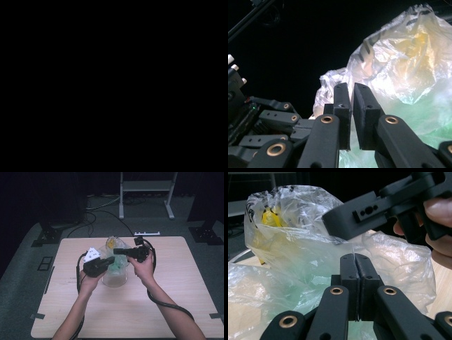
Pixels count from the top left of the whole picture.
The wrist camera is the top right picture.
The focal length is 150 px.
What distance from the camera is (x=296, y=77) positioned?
104.4cm

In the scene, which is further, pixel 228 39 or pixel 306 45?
pixel 306 45

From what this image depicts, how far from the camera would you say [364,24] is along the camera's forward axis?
1164 mm

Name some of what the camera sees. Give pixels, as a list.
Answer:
- bag [413,70]

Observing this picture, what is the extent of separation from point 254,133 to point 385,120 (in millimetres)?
138

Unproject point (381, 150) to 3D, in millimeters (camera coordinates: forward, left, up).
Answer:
(73, -20, -32)

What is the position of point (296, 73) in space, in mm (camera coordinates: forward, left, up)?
(1037, 296, 70)

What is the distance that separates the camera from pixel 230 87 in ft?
0.483

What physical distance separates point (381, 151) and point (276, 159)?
0.154 ft

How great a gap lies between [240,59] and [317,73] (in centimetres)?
48.0

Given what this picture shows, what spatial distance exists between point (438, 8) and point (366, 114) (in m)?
1.732

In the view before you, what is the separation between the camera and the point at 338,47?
3.675 feet

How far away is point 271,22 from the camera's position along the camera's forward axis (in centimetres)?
86.0

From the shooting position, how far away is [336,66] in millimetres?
1156

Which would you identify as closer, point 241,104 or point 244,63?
point 241,104

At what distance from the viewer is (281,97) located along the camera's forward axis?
3.350 ft

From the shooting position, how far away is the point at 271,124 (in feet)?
0.512
